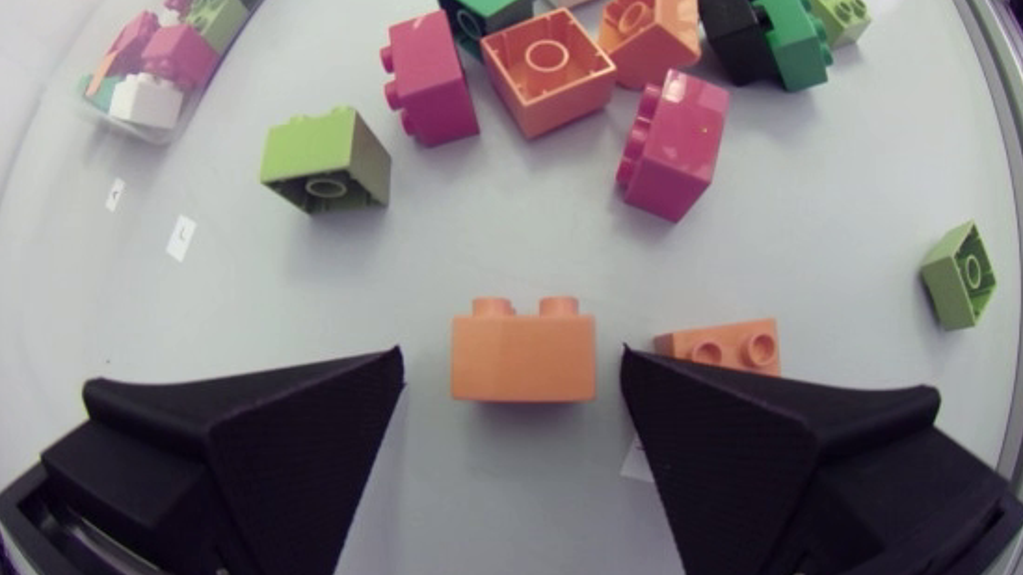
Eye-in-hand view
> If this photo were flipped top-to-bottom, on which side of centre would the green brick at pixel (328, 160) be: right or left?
left
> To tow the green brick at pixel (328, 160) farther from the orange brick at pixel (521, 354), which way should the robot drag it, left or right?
left
